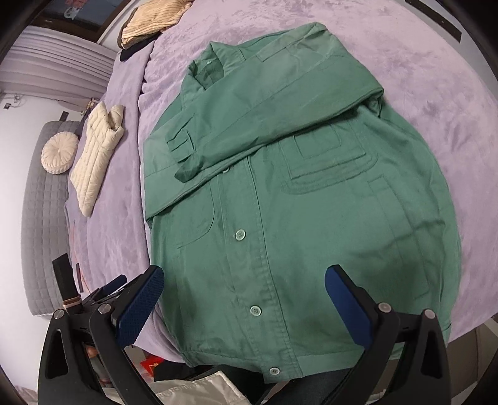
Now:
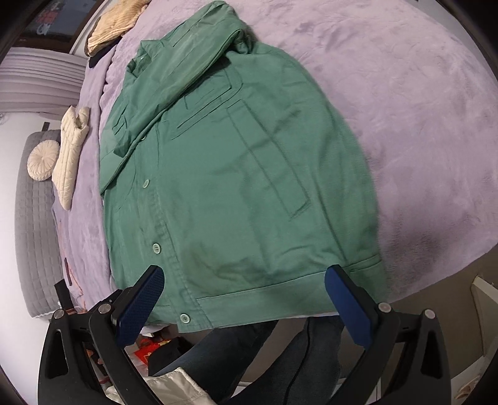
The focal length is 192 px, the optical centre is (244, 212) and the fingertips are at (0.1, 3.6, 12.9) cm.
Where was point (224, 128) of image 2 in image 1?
[371, 209]
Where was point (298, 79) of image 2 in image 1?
[440, 183]
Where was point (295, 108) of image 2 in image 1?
[441, 217]
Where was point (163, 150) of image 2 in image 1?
[268, 200]
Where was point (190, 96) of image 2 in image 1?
[304, 140]
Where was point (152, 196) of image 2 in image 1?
[258, 256]
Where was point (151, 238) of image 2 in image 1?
[249, 300]
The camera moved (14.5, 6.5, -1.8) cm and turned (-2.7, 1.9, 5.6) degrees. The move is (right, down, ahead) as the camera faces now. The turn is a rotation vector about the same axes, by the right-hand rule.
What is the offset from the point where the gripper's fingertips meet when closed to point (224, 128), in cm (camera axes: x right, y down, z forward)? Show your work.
Match in image 1: (371, 209)
Lens distortion: too large to triangulate
Depth ~ 20.5 cm
Right of the camera ~ -2.3 cm
Down from the camera ~ -9.7 cm
From the fingertips = (right, down, depth) - fingertips = (-2.3, -9.7, 20.5) - (0.1, 3.6, 12.9) = (-2.4, -13.3, 7.6) cm
Would the fingertips close on that exact spot? no
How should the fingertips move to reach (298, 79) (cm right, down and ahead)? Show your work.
Match in image 1: (440, 183)
Lens distortion: too large to triangulate
Depth ~ 13.7 cm
Right of the camera ~ 4.9 cm
Down from the camera ~ -11.9 cm
From the fingertips = (right, down, depth) - fingertips = (4.9, -11.9, 13.7) - (0.1, 3.6, 12.9) = (4.8, -15.5, 0.8) cm
Would the fingertips close on that exact spot? no
